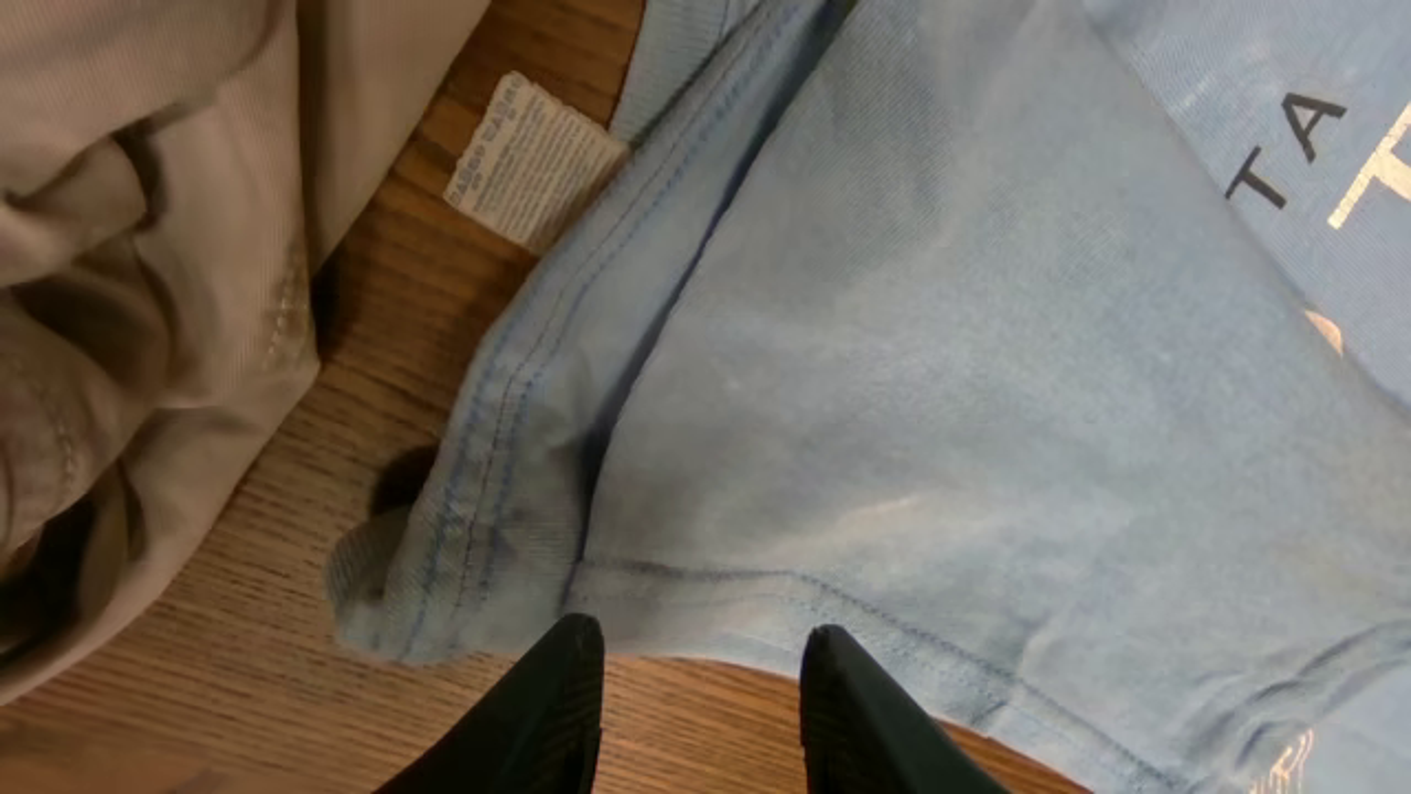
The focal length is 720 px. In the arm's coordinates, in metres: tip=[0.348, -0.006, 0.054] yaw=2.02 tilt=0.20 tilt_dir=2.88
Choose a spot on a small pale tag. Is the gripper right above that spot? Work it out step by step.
Small pale tag: pixel (541, 157)
Where the gripper would land: (667, 476)
Offset right in the image ≈ -0.023 m
Offset up in the image ≈ 0.063 m
Image right, in the arm's axes = (cos(yaw), sin(yaw)) = (cos(2.02), sin(2.02)) = (-0.434, 0.901)
Image up, in the arm's axes = (-sin(yaw), cos(yaw)) = (-0.901, -0.434)
Move = offset right · image right + offset up · image up = -0.023 · (-0.434, 0.901) + 0.063 · (-0.901, -0.434) = (-0.047, -0.048) m
Goal = tip + move = (0.348, -0.006) + (-0.047, -0.048) = (0.301, -0.054) m
Length of the move = √((-0.047)² + (-0.048)²) = 0.067 m
Lined up (within 0.02 m)? 0.067 ≥ 0.02, so no
